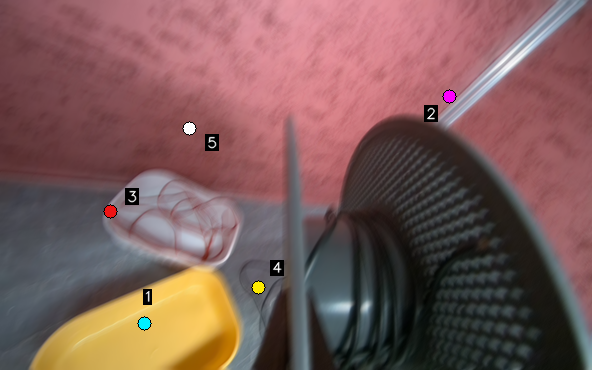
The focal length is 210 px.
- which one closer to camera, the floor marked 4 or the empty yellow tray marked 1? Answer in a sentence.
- The empty yellow tray is in front.
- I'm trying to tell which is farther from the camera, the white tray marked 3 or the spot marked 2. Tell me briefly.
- the spot marked 2
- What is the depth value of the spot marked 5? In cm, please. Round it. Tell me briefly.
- 44 cm, roughly.
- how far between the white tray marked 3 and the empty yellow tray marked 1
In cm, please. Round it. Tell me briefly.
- About 20 cm apart.
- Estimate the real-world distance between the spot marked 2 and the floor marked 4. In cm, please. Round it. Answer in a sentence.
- It's about 75 cm.
